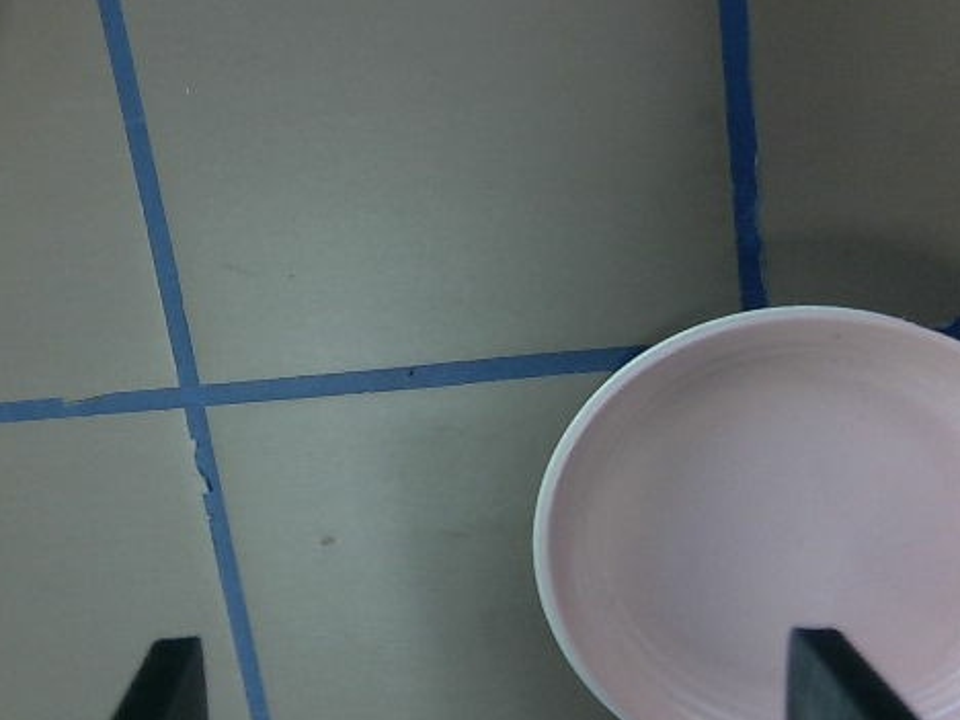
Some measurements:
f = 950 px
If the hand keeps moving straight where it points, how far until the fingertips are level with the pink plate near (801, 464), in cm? Around 21 centimetres to go.
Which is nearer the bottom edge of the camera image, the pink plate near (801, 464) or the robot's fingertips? The robot's fingertips are closer to the bottom edge than the pink plate near (801, 464).
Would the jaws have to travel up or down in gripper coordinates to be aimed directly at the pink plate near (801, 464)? You'd move down.
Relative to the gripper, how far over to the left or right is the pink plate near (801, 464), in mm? Approximately 138 millimetres to the right.
